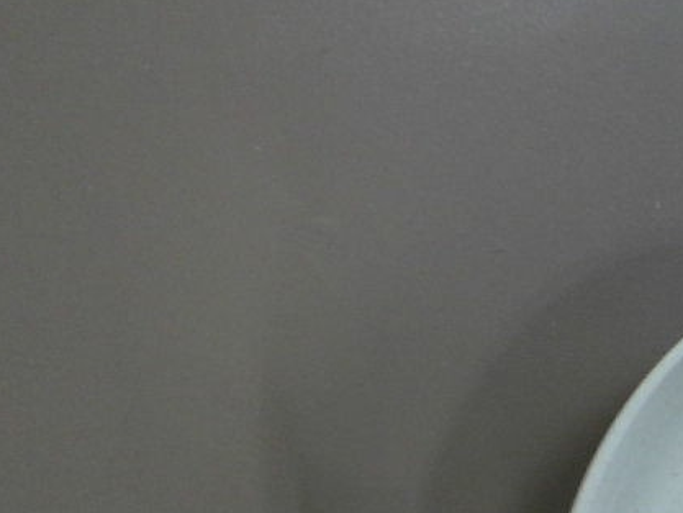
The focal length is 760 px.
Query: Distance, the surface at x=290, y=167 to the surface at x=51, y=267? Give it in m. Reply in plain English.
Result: From the surface at x=290, y=167 to the surface at x=51, y=267 it is 0.060 meters.
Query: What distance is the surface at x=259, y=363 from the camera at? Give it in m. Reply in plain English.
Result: The surface at x=259, y=363 is at a depth of 0.183 meters.
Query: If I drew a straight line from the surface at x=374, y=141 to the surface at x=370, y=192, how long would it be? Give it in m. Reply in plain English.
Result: In the real scene, the surface at x=374, y=141 and the surface at x=370, y=192 are separated by 0.014 meters, point to point.
